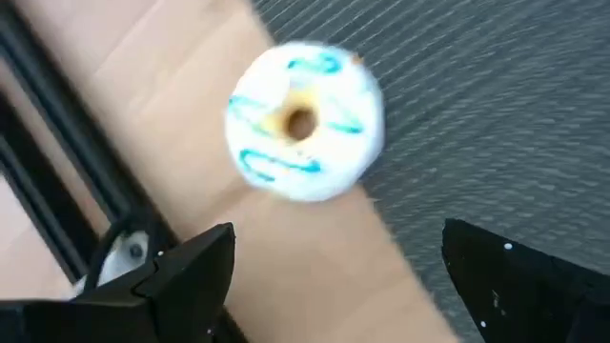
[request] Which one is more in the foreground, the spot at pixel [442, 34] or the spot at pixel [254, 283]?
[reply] the spot at pixel [442, 34]
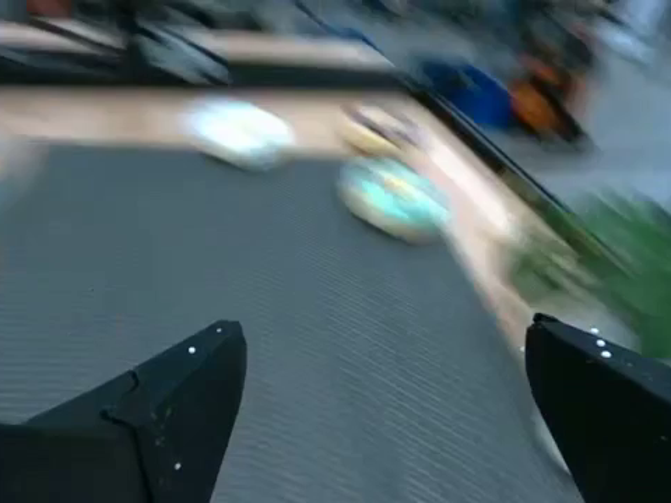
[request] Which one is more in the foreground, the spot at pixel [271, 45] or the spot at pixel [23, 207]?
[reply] the spot at pixel [23, 207]
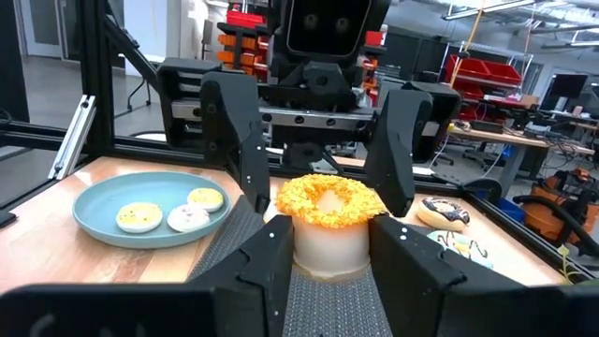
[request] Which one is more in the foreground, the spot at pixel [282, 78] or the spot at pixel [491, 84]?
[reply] the spot at pixel [282, 78]
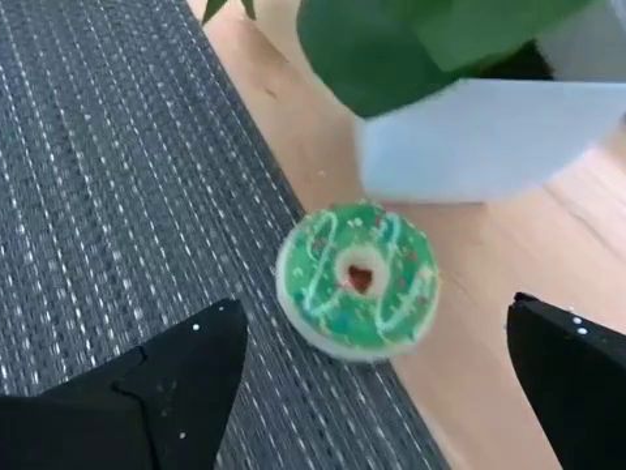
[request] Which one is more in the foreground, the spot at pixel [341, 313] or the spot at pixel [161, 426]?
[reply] the spot at pixel [161, 426]
